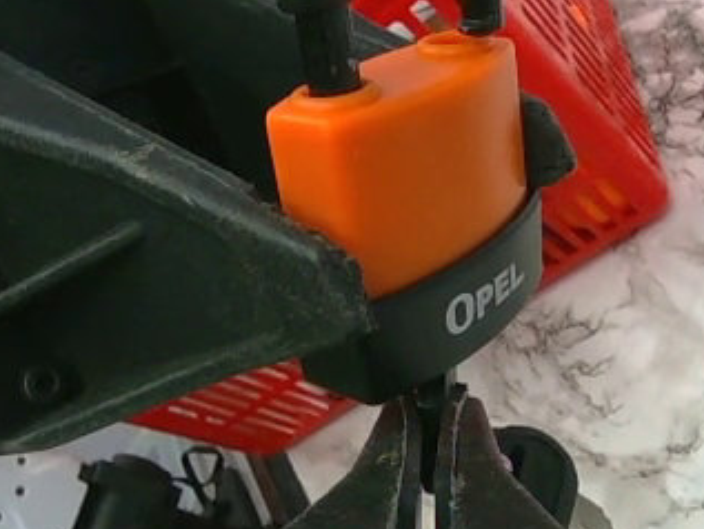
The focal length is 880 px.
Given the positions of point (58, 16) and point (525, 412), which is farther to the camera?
point (525, 412)

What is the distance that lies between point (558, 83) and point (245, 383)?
298 mm

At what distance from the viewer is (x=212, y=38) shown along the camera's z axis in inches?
7.05

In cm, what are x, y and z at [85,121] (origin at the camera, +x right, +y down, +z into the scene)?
(-3.6, -2.0, 12.8)

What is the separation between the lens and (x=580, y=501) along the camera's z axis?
44.0cm

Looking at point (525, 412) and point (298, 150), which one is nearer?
point (298, 150)

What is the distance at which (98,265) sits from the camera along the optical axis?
0.14 metres

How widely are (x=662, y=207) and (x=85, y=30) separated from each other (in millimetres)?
387

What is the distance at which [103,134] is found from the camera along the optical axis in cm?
12.5

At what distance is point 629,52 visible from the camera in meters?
0.59

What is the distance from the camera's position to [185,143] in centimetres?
19.5

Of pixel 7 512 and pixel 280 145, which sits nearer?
pixel 280 145

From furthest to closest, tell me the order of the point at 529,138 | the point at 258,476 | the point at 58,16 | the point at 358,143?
1. the point at 258,476
2. the point at 58,16
3. the point at 529,138
4. the point at 358,143

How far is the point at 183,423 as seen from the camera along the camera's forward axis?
631mm

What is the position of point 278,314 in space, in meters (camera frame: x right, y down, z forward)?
(-0.009, 0.007, 0.116)

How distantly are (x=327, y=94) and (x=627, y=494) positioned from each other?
36.6 cm

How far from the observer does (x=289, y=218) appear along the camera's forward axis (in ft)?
0.38

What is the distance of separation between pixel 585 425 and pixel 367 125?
15.40 inches

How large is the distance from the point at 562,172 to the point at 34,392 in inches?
3.77

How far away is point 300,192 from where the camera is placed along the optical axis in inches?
4.48

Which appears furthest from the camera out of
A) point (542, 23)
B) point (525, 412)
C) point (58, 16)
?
point (525, 412)

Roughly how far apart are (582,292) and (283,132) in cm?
43.1

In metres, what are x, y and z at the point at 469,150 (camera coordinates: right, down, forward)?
(0.016, -0.015, 0.118)
